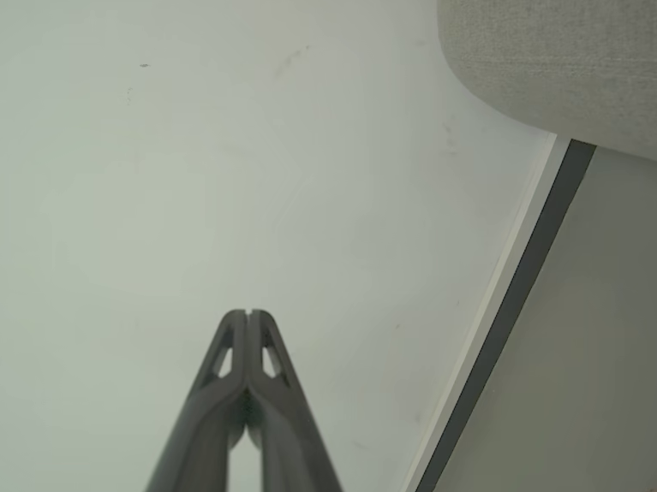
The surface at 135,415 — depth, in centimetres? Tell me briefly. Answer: In camera coordinates, the surface at 135,415 has a depth of 64.8 centimetres.
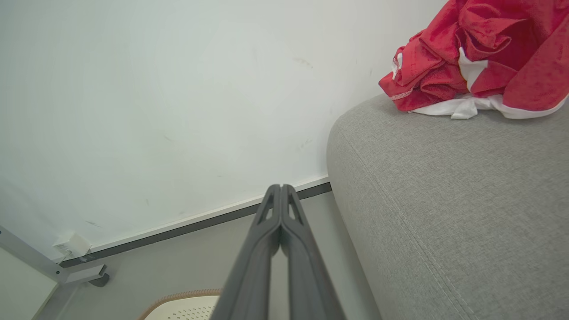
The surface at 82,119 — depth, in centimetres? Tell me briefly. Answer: In camera coordinates, the surface at 82,119 has a depth of 57.5 centimetres.
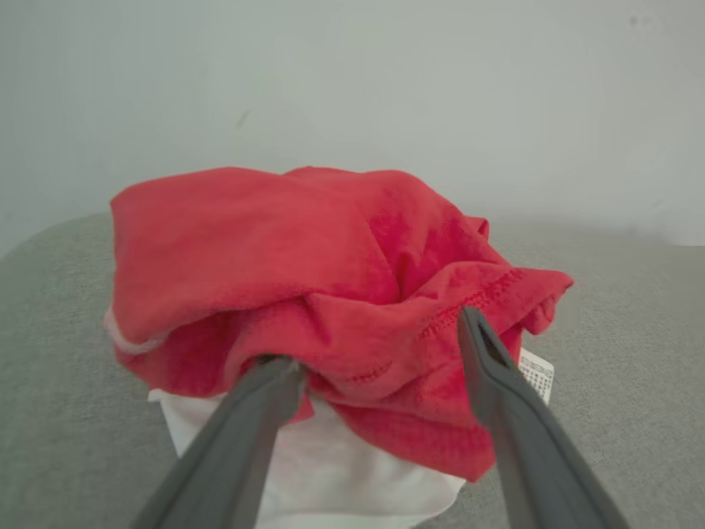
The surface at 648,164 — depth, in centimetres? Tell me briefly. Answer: In camera coordinates, the surface at 648,164 has a depth of 43.0 centimetres.
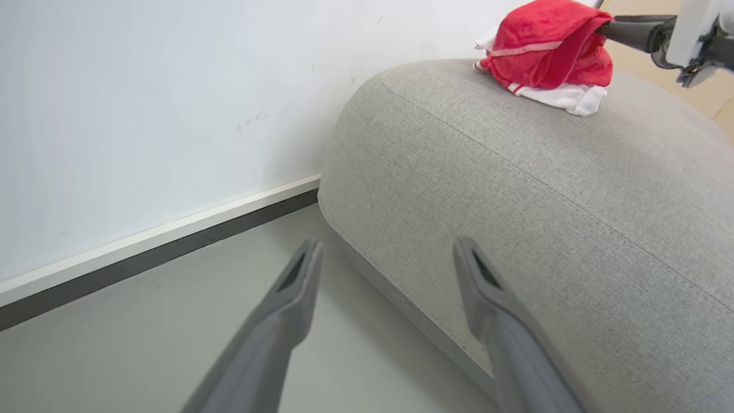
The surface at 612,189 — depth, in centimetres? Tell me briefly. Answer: In camera coordinates, the surface at 612,189 has a depth of 28.3 centimetres.
